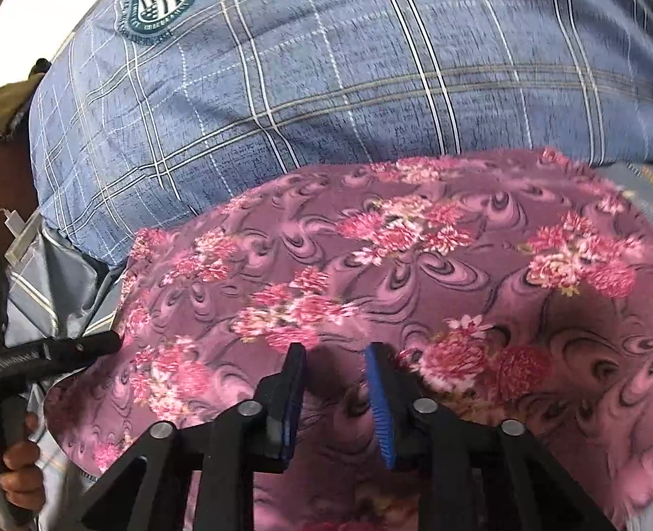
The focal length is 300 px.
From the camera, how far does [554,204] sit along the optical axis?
12.3 centimetres

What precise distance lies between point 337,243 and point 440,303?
0.070 metres

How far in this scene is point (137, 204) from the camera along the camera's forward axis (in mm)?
325

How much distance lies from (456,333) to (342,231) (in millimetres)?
89

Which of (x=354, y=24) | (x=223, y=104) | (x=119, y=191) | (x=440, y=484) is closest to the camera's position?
(x=440, y=484)

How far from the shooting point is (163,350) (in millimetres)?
154

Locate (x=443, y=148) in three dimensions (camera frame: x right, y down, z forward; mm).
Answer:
(98, -100, 225)

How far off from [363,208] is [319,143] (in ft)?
0.357

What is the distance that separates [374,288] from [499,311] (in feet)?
0.181

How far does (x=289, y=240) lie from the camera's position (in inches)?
7.06

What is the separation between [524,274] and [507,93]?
17.9 cm

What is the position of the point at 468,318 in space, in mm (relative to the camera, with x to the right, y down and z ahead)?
(54, 20, 103)

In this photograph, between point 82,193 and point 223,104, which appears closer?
point 223,104

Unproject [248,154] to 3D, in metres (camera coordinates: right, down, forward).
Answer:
(-0.076, -0.108, 0.270)

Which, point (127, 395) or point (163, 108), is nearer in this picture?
point (127, 395)

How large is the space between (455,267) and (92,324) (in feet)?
1.388

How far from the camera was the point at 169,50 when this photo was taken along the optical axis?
0.231m

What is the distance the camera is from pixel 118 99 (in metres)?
0.268

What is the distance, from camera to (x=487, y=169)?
171 millimetres

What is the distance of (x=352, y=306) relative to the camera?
12.9 cm

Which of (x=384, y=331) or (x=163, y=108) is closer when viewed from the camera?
(x=384, y=331)

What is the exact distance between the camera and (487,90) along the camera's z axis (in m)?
0.188

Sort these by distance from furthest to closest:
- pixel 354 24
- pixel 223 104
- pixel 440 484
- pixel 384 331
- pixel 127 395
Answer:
1. pixel 223 104
2. pixel 354 24
3. pixel 127 395
4. pixel 384 331
5. pixel 440 484
